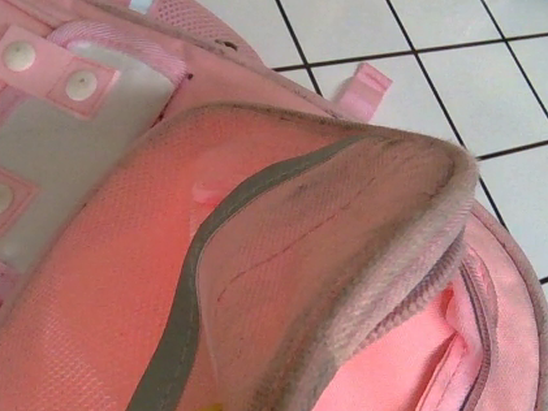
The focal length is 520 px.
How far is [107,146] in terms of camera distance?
0.222 meters

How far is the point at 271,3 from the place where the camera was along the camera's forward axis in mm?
400

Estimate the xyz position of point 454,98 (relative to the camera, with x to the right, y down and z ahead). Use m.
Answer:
(0.141, -0.083, 0.422)

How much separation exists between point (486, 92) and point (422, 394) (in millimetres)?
326

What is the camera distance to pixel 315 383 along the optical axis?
0.205 ft

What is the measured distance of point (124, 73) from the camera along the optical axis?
239mm

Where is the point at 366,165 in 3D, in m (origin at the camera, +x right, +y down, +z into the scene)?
(0.016, -0.007, 0.094)

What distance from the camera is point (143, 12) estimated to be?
0.260 m

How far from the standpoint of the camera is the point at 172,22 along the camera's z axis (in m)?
0.264

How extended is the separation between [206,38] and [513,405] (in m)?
0.207

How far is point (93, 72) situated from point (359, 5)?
26.5 cm

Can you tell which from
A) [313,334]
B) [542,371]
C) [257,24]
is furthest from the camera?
[257,24]

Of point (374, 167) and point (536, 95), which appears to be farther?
point (536, 95)

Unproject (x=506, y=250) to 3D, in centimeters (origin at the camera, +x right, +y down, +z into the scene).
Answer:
(8.6, 1.7, 19.6)

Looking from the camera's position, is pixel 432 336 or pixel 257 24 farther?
pixel 257 24

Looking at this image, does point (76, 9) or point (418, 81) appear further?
point (418, 81)

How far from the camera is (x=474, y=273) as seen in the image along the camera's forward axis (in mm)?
182

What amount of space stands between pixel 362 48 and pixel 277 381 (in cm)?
38.2

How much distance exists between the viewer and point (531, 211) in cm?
39.9

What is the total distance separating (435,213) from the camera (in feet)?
0.252

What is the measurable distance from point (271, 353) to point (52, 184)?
0.170 meters

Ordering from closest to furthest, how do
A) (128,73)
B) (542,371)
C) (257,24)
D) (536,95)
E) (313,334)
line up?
(313,334)
(542,371)
(128,73)
(257,24)
(536,95)

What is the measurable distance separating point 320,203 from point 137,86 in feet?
0.566
